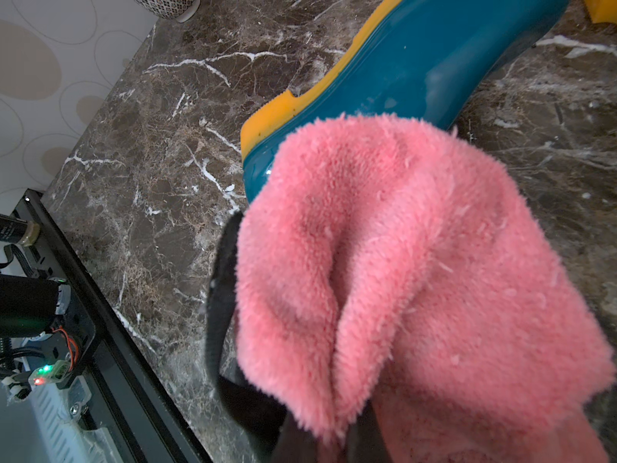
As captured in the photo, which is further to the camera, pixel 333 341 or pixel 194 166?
pixel 194 166

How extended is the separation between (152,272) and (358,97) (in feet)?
0.92

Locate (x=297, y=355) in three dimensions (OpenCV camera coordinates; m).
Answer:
(-0.003, 0.030, 0.069)

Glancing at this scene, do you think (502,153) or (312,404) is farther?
(502,153)

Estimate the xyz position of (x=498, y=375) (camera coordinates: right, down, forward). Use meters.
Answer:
(0.054, 0.038, 0.069)

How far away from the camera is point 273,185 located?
81 mm

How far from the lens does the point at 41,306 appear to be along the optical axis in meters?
0.33

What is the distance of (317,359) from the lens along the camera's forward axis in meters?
0.07

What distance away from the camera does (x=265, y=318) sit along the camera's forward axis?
0.07 metres

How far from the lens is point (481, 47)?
13.6 centimetres

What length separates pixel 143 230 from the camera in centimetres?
34.0

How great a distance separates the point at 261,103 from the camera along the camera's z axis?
12.20 inches

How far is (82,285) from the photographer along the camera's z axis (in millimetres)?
361

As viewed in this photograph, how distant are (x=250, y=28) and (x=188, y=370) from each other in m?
0.40

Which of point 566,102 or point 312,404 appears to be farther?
point 566,102

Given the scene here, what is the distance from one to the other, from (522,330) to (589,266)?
0.12 metres

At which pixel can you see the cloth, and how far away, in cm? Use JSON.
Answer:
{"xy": [403, 260], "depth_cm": 7.1}

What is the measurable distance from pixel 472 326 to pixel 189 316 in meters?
0.26
